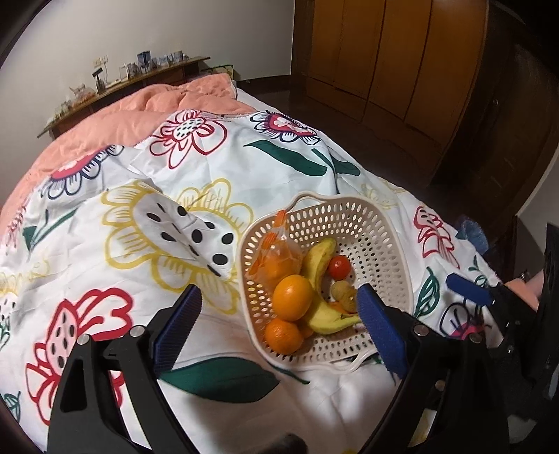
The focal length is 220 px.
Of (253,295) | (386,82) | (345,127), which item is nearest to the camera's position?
(253,295)

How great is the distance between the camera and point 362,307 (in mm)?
104

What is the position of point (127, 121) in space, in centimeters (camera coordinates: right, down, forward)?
(-47.6, -34.0, 49.6)

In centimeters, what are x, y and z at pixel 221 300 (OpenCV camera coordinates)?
(-5.6, 7.2, 20.2)

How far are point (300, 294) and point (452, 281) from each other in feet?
0.532

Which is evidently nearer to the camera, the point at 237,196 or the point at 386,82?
the point at 237,196

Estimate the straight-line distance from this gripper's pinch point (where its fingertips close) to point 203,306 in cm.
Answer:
8.4

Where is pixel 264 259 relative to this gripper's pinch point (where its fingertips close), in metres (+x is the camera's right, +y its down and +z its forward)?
(-0.011, -0.007, 0.061)

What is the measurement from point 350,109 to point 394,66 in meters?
0.671

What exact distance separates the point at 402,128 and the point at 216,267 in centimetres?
174.0

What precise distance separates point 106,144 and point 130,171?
1.204ft

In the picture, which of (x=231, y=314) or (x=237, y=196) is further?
(x=237, y=196)

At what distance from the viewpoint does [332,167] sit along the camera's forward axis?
1.160ft

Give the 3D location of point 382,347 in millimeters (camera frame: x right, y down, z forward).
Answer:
(45, 51, 74)

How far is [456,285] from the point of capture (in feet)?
0.514

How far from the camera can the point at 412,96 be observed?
43.91 inches

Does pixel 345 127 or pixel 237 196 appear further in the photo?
pixel 345 127

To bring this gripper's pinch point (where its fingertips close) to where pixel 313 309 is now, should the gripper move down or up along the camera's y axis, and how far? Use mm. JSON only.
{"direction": "down", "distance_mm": 47}

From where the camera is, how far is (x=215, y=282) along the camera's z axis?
0.217 m

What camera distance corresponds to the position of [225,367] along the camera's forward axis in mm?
128

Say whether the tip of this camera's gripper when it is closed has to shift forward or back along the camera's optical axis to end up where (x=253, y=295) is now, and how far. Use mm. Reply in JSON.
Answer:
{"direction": "forward", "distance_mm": 86}

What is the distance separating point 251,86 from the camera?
263.9 cm

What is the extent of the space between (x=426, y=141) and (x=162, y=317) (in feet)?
5.805

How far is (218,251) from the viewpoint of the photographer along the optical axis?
284mm

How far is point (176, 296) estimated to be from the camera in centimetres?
16.0

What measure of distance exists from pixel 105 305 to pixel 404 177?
5.901ft

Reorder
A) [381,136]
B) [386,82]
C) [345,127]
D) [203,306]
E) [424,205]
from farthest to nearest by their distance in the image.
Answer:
[345,127], [381,136], [386,82], [424,205], [203,306]
